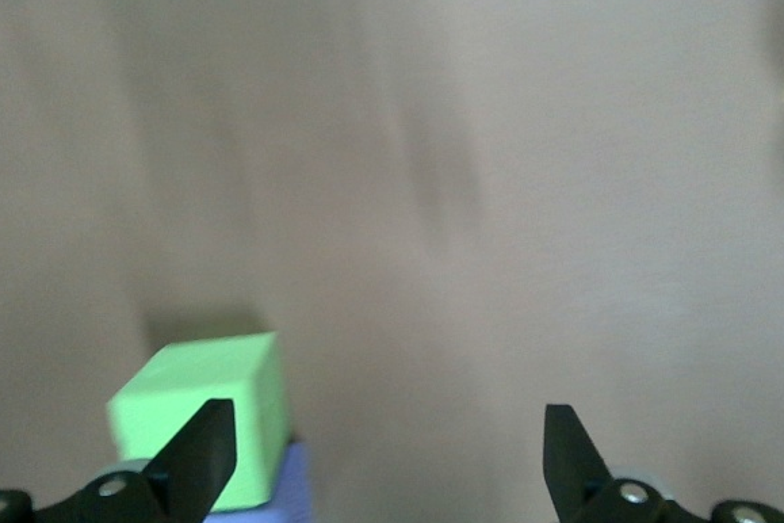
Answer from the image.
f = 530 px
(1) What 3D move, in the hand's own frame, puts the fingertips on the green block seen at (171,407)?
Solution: left: 10.1 centimeters; down: 2.1 centimeters; forward: 6.4 centimeters
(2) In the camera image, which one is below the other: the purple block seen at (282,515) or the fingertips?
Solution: the purple block seen at (282,515)
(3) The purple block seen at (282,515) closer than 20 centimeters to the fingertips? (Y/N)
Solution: Y
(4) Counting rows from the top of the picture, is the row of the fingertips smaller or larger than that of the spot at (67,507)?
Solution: smaller
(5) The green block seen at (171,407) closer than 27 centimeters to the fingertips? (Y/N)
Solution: Y
